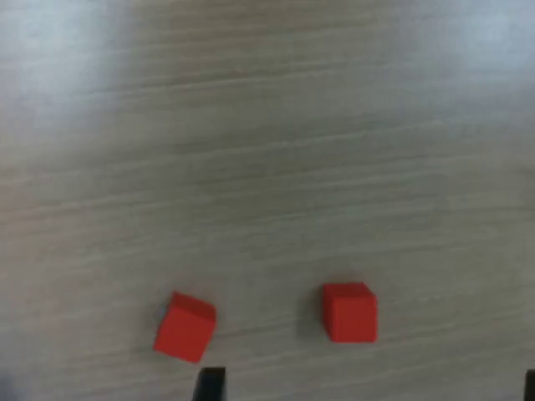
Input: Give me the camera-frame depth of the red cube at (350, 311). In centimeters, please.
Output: 27.6 centimetres, roughly.
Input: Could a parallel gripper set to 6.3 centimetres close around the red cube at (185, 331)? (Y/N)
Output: Y
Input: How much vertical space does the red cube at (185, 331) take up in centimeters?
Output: Its top is 2.8 centimetres up.
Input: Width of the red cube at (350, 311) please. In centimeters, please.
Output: Probably around 3.1 centimetres.
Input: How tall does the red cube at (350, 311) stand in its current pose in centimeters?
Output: Its top is 2.7 centimetres up.
